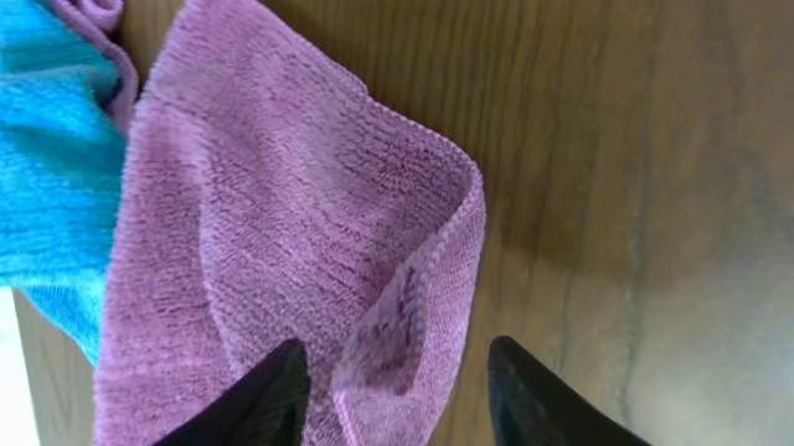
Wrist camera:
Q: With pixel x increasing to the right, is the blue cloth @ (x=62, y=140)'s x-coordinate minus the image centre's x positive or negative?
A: Negative.
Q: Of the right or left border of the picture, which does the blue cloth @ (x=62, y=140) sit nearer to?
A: Left.
